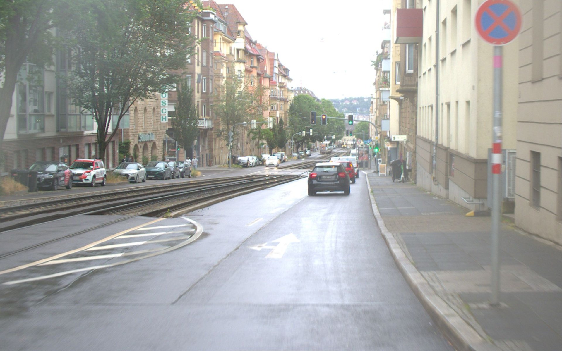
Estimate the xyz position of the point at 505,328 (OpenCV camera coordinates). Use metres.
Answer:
(1.81, 1.24, 8.01)

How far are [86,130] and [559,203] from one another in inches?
2275

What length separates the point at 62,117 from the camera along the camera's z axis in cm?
6505

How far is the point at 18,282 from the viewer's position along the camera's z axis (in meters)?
11.4

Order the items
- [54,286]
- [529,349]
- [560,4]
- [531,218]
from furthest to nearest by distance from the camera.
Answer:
[531,218] > [560,4] > [54,286] > [529,349]

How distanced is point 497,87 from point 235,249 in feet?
33.5

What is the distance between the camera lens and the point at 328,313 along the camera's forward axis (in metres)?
9.20

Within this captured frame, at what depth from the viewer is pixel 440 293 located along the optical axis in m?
9.73

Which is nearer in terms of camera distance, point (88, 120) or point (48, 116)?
point (48, 116)

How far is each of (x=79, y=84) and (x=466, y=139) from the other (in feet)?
116

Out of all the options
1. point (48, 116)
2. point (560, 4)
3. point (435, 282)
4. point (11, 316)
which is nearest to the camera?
point (11, 316)

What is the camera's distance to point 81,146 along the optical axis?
70.0 metres

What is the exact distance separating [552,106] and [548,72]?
1.36 metres

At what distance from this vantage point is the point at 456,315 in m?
8.45

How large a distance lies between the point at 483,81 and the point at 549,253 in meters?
11.1

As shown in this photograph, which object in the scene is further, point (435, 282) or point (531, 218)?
point (531, 218)

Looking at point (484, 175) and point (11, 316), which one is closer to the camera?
point (11, 316)

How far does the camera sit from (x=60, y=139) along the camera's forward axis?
212ft

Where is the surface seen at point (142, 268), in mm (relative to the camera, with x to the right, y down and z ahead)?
(-1815, 1267, 13278)

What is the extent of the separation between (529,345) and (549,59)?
10833mm

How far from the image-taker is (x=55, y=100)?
2531 inches

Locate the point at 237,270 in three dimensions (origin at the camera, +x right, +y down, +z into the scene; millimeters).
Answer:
(-534, 1248, 12817)

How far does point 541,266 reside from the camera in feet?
39.3
